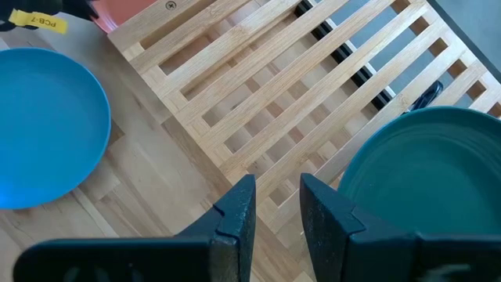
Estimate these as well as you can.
Q1. Should a rope on the dark teal plate at <421, 178> be pulled leftwards to centre it in the frame?
A1. yes

Q2. Suppose a fan blew on the blue plate at <55, 106> from the side that faces away from the centre of the picture. Which way would it get pushed, right or left?
A2. right

